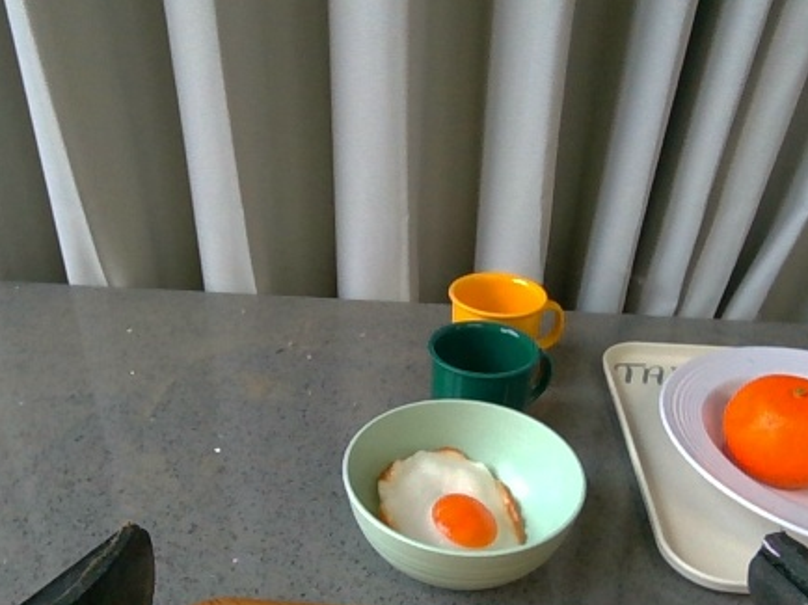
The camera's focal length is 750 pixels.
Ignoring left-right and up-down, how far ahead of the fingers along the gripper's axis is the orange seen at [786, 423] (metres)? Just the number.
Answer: 0.298
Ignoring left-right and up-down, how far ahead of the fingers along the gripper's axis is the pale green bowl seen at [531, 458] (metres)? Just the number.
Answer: 0.284
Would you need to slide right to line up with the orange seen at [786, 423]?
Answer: Yes
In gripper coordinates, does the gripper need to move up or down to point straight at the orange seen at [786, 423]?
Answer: down
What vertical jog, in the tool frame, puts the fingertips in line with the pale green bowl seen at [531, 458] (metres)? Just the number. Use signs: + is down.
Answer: 0.182
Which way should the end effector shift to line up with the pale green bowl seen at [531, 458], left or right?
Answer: right
